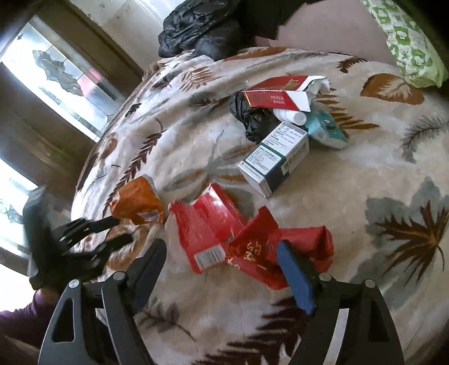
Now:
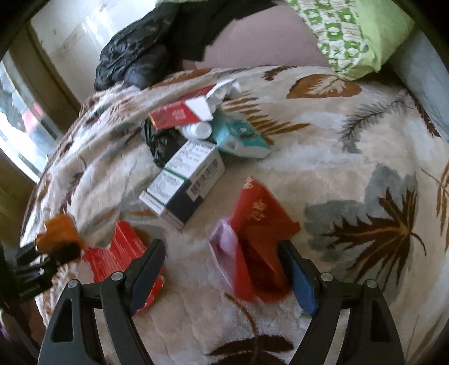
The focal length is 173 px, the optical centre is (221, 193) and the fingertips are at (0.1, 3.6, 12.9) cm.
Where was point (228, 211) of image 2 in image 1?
[309, 188]
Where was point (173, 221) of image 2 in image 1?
[265, 189]
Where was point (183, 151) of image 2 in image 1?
[278, 131]
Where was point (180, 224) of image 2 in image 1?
[269, 192]
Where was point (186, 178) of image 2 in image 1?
[283, 156]
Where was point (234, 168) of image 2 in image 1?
[316, 152]
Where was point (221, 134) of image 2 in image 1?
[313, 124]
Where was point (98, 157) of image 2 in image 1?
[179, 122]
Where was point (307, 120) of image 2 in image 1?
[377, 122]
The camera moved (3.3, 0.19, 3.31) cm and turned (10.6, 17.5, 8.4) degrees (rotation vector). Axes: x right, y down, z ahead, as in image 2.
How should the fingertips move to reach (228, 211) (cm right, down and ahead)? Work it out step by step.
Match in image 1: (309, 188)
Lens distortion: too large to triangulate
Estimated depth ≈ 14.5 cm
Right of the camera = (x - centre x) * depth / focal length = (228 - 221) * 14.5 / 173 = 0.6 cm
Down from the camera = (y - centre y) * depth / focal length = (211 - 193) * 14.5 / 173 = 1.5 cm
From the fingertips = (right, down, depth) - fingertips = (0.6, 1.5, 14.5) - (0.1, 3.6, 12.9) = (0.5, -2.1, 1.6) cm
If I closed now, would that point be between the fingertips? no
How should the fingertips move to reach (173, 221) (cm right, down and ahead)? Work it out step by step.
Match in image 1: (265, 189)
Lens distortion: too large to triangulate
Estimated depth ≈ 13.7 cm
Right of the camera ≈ -4.0 cm
Down from the camera ≈ 2.3 cm
From the fingertips = (right, down, depth) - fingertips = (-4.0, 2.3, 13.7) - (0.1, 3.6, 12.9) = (-4.1, -1.3, 0.8) cm
If I closed now, would that point be between the fingertips? maybe
